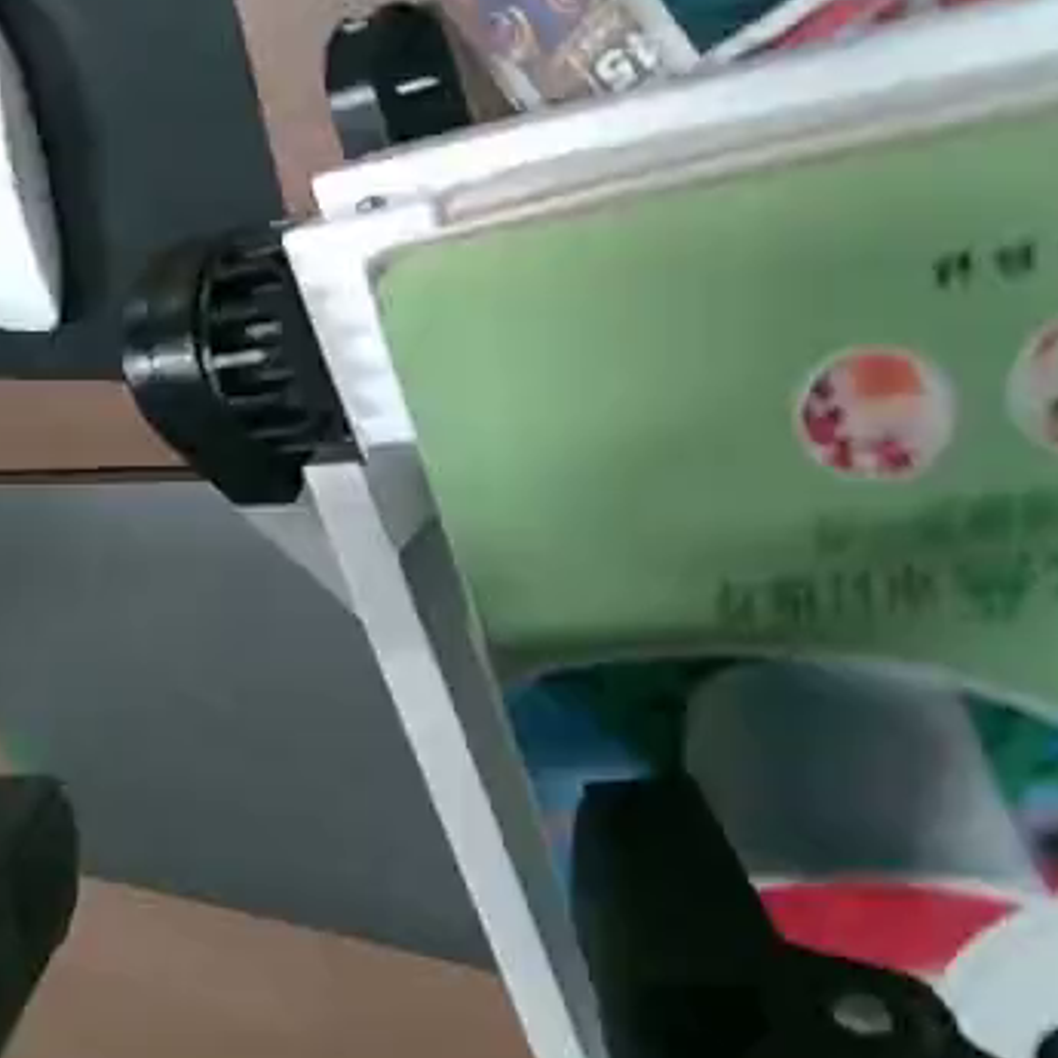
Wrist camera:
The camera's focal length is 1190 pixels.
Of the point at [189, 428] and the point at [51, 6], the point at [189, 428] is higher.
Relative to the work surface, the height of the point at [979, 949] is 6 in.
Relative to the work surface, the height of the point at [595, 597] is 6 in.
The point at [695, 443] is 6 in above the work surface.
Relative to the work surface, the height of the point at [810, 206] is 6 in.
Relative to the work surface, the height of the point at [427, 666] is 5 in.
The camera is 11 in above the work surface.
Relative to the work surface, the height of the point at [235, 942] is 0 in.
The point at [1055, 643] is 6 in above the work surface.
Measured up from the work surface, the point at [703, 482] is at 6 in.
